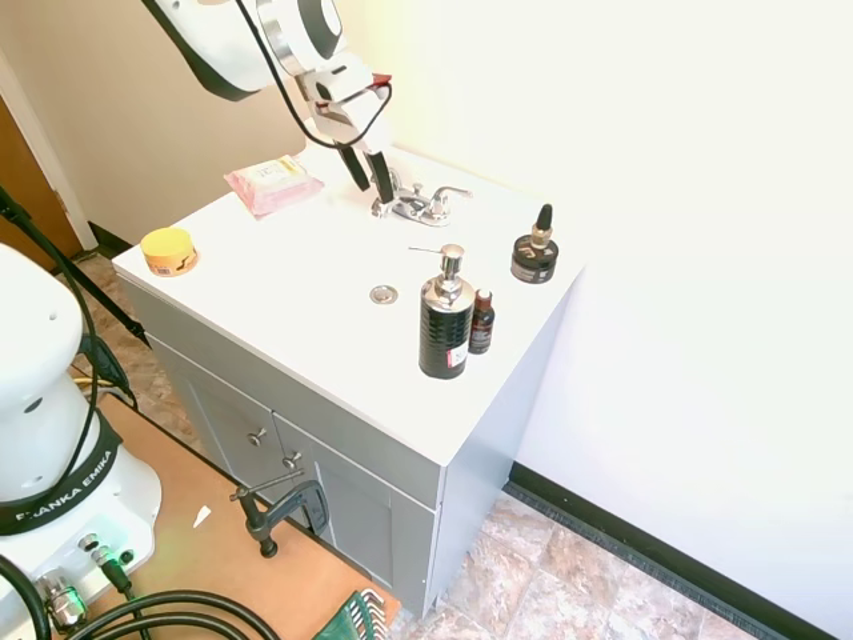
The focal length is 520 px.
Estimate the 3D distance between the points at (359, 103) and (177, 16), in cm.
22.4
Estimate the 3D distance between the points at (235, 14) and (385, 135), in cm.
22.3
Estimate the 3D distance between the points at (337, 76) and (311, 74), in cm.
4.4
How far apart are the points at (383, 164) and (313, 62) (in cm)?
18.2
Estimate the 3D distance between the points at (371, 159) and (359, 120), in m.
0.075
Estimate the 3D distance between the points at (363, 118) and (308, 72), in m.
0.098
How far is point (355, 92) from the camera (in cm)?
68.7
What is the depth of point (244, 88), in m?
0.645
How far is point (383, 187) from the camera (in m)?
0.796
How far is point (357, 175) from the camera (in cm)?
86.6
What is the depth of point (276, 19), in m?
0.582
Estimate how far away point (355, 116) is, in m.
0.689
